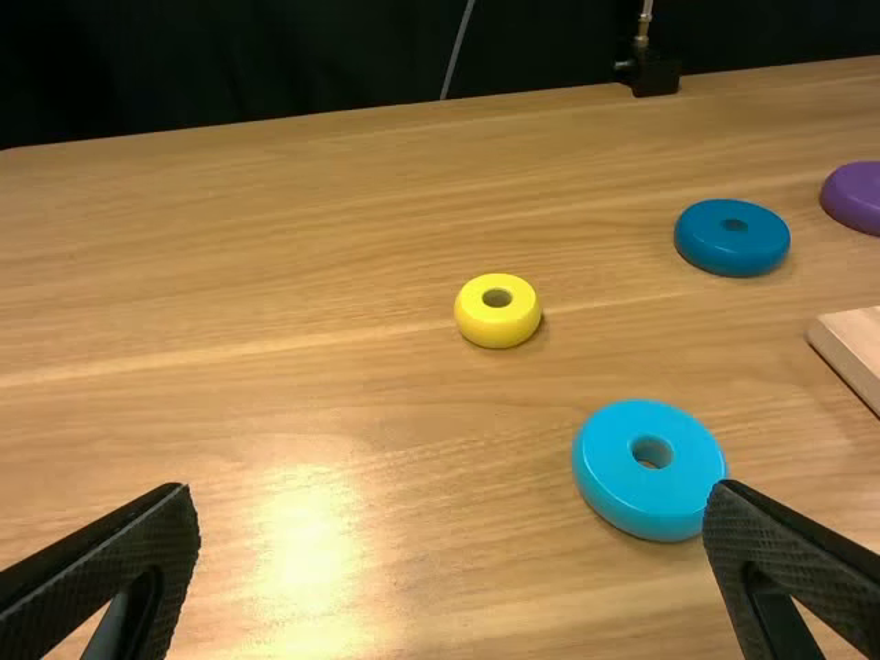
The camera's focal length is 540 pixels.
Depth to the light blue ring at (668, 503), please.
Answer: about 20.3 cm
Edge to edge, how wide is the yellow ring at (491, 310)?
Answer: about 4.7 cm
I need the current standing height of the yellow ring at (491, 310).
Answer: about 2.0 cm
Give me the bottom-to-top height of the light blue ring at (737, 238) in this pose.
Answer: about 1.9 cm
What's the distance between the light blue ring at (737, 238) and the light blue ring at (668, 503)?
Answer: about 19.7 cm
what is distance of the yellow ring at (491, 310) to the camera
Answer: about 29.0 cm
